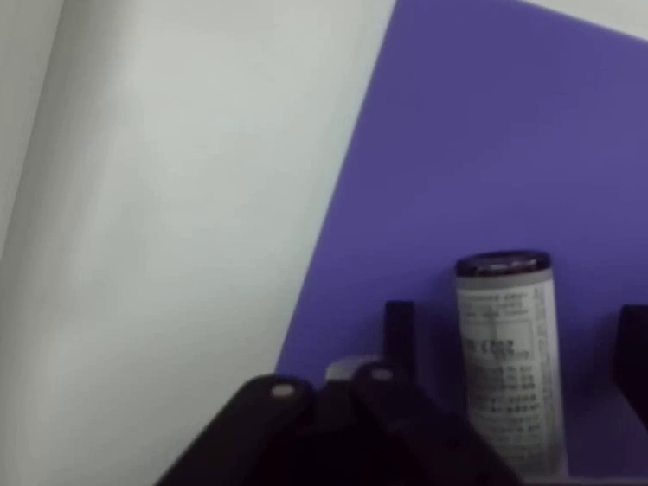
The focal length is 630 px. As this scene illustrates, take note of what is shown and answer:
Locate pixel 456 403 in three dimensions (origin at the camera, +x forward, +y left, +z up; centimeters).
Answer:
(17.0, -3.6, -4.4)

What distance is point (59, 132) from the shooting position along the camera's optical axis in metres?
0.19

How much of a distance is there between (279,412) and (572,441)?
0.10 metres

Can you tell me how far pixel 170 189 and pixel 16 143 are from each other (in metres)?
0.04

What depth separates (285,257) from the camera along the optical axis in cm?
17.9

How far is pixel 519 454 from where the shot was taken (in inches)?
5.76

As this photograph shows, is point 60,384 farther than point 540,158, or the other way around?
point 60,384

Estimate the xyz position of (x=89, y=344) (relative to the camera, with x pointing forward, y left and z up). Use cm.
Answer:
(19.2, 6.7, -3.0)

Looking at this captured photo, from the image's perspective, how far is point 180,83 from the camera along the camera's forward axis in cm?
18.2

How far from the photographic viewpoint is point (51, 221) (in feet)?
0.63

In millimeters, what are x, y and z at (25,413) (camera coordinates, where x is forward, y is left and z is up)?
(198, 87, -51)

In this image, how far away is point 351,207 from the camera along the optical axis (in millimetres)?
173

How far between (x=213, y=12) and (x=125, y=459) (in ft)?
0.42

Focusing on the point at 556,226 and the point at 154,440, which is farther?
the point at 154,440

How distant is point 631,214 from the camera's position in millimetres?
158

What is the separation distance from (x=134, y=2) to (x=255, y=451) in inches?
5.29

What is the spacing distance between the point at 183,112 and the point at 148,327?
0.06m

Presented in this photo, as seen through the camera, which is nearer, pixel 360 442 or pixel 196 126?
pixel 360 442

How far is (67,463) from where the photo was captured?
0.20 metres

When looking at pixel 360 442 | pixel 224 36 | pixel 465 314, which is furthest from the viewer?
pixel 224 36

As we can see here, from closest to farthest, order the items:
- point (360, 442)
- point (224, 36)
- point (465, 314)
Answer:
point (360, 442) < point (465, 314) < point (224, 36)

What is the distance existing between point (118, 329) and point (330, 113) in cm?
8.7

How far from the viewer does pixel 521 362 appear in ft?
0.47
